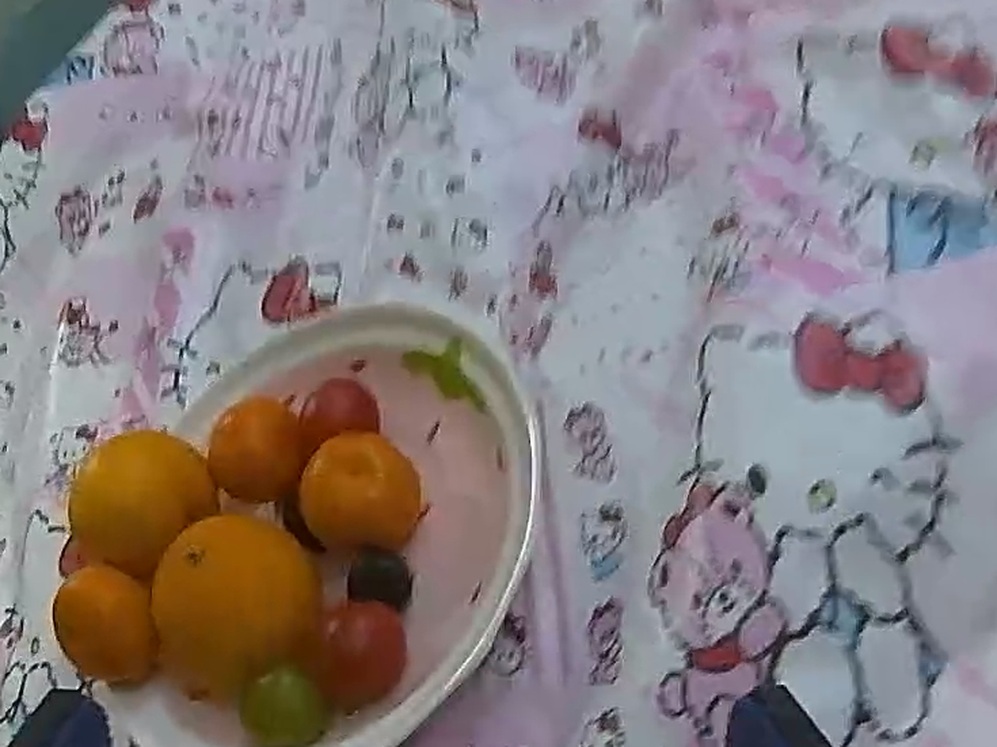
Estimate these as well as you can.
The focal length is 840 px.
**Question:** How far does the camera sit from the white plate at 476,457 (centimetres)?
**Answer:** The depth is 29.7 centimetres.

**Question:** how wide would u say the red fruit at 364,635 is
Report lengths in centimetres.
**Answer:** 2.9 centimetres or so.

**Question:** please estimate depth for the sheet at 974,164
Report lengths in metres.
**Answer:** The camera is 0.236 metres from the sheet at 974,164.

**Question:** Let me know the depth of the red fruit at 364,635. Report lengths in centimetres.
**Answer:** Its depth is about 26.3 centimetres.

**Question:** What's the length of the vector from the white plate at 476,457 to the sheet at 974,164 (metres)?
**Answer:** Best guess: 0.215 metres.

